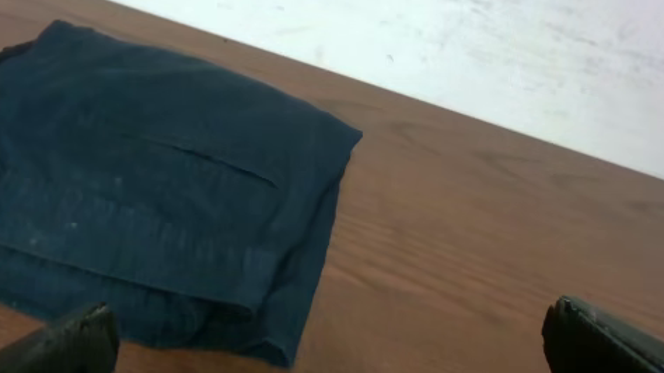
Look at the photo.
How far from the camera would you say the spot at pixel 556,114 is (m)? About 0.577 metres from the camera.
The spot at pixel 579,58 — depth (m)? 0.533 metres from the camera.
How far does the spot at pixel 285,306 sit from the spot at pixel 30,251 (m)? Just about 0.139 metres.
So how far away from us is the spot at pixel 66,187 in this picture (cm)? Approximately 25.8 centimetres.
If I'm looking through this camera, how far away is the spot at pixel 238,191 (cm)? The spot at pixel 238,191 sits about 29.8 centimetres away.
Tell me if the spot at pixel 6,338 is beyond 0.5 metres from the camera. Nope
